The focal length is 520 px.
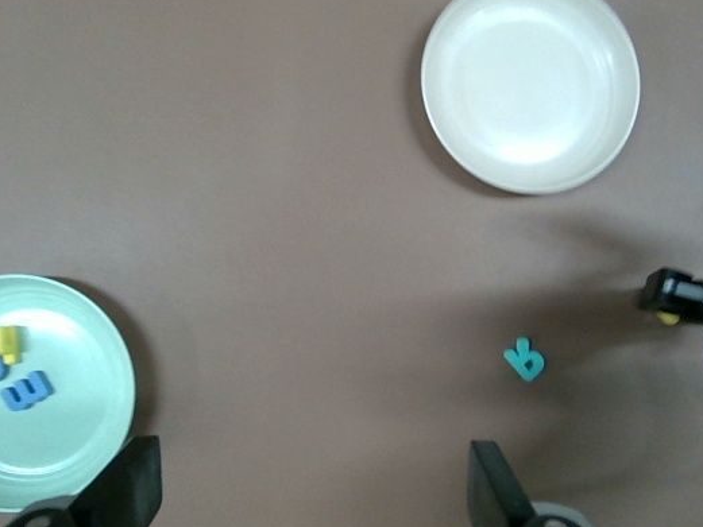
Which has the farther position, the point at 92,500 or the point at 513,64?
the point at 513,64

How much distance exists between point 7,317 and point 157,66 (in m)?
0.260

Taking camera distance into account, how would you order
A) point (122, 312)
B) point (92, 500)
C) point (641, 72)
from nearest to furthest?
point (92, 500)
point (122, 312)
point (641, 72)

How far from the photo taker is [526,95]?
48.9 centimetres

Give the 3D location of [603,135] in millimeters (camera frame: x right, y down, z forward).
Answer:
(234, -119, 485)

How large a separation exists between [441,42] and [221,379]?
0.363 meters

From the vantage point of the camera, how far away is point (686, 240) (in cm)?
49.6

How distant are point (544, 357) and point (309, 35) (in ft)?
1.213

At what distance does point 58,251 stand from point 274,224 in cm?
19.5

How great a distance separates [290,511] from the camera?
1.531 ft

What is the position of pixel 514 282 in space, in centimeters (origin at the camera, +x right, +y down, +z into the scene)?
(15.1, 1.8, 48.6)

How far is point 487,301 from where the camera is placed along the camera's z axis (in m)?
0.484

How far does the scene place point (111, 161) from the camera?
1.544 ft

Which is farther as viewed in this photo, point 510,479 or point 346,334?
point 346,334

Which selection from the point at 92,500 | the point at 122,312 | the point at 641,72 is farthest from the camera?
the point at 641,72

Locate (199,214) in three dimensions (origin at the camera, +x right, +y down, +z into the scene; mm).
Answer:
(-138, -44, 473)

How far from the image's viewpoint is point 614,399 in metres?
0.487

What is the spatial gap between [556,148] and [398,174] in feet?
0.493

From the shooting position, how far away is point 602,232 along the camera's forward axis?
49.2cm

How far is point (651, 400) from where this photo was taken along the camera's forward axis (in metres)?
0.489

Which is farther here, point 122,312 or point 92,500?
point 122,312

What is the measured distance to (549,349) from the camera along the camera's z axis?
485 millimetres

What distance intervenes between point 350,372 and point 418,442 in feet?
0.296
